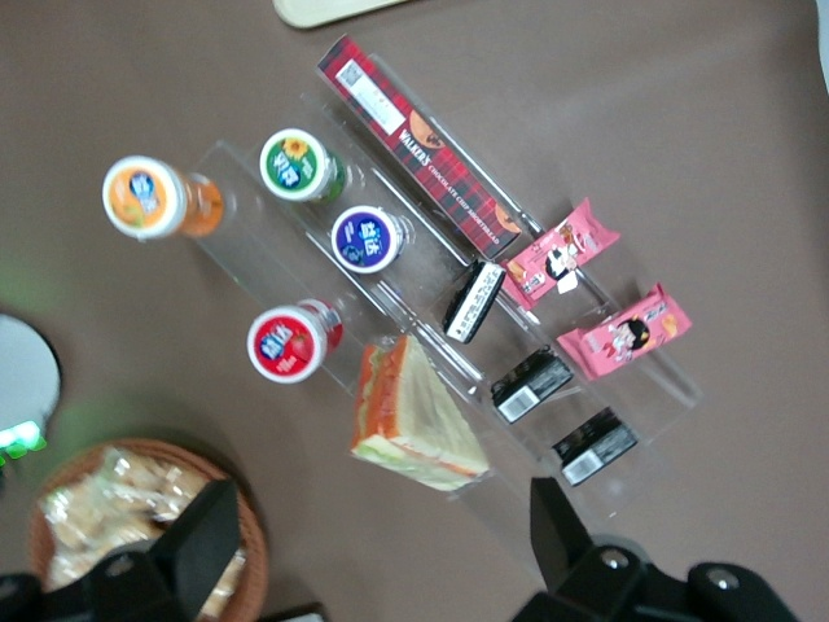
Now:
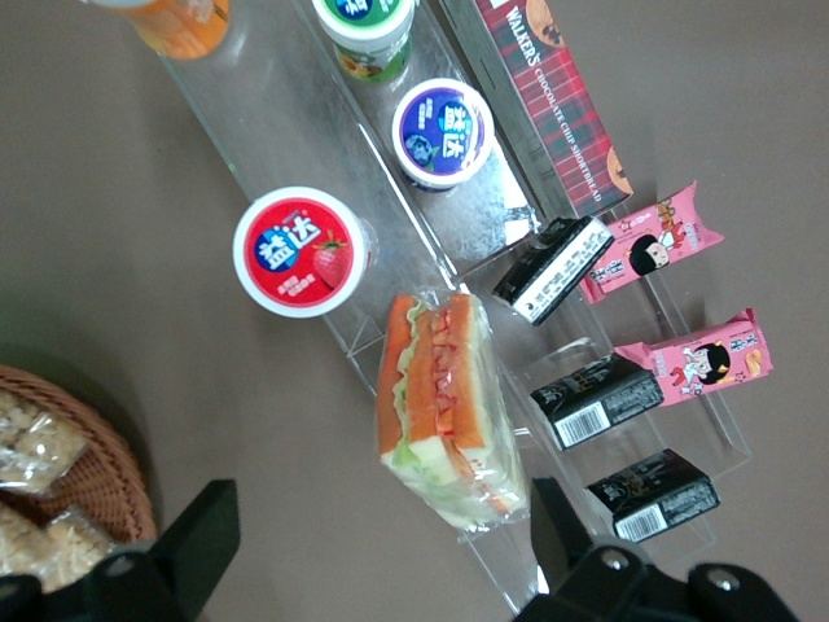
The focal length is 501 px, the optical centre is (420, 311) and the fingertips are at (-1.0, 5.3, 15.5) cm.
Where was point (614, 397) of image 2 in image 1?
[535, 380]
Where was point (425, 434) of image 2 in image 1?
[370, 434]
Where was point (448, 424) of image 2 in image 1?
[384, 426]
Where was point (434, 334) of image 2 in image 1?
[385, 369]
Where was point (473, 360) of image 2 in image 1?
[401, 384]
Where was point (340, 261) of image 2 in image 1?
[307, 345]
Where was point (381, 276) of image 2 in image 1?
[356, 334]
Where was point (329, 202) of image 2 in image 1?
[292, 313]
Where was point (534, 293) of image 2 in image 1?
[458, 322]
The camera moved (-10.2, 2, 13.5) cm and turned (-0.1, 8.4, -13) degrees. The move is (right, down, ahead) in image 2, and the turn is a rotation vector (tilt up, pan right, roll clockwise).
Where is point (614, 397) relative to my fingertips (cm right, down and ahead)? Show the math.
Match in image 1: (535, 380)
Lens distortion: small
Corrected for the turn = (535, 380) rotated by (0.1, -8.4, 13) degrees = (442, 393)
Shift in x = 442 - 614 = -172 px
Pixels from centre = 442 - 420 = 22 px
Depth = (focal length · move right - pixels from centre · move ahead) / shift = (501 · (-10.2) - 22 · 13.5) / (-172) = (-5110.2 - 297) / (-172) = -5407.2 / (-172) = 31.4 cm
Right of the camera = (x - centre x) · depth / focal length = (614 - 420) · 31.4 / 501 = 12.2 cm
Down from the camera = (y - centre y) · depth / focal length = (397 - 311) · 31.4 / 501 = 5.4 cm
Offset = (right, down, depth) - fingertips = (12.2, 5.4, 31.4) - (-1.0, 5.3, 15.5) = (13.2, 0.1, 15.9) cm
Is that point where the fingertips would close? no
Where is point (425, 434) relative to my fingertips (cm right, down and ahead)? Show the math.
Match in image 1: (370, 434)
Lens distortion: small
Corrected for the turn = (370, 434) rotated by (0.1, -8.4, 13) degrees = (267, 413)
Shift in x = 267 - 425 = -158 px
Pixels from centre = 267 - 420 = -153 px
Depth = (focal length · move right - pixels from centre · move ahead) / shift = (501 · (-10.2) - (-153) · 13.5) / (-158) = (-5110.2 - (-2065.5)) / (-158) = -3044.7 / (-158) = 19.3 cm
Right of the camera = (x - centre x) · depth / focal length = (425 - 420) · 19.3 / 501 = 0.2 cm
Down from the camera = (y - centre y) · depth / focal length = (434 - 311) · 19.3 / 501 = 4.7 cm
Offset = (right, down, depth) - fingertips = (0.2, 4.7, 19.3) - (-1.0, 5.3, 15.5) = (1.2, -0.6, 3.8) cm
Is that point where the fingertips would close? no
